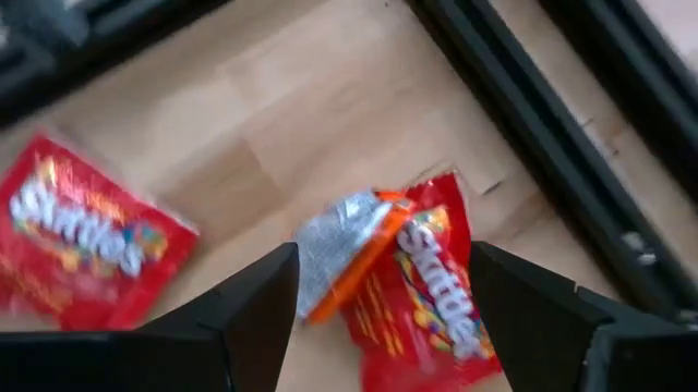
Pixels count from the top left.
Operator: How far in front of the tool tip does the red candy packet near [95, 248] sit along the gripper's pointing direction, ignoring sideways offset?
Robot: 1.3 in
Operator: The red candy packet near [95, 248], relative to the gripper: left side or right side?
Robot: left
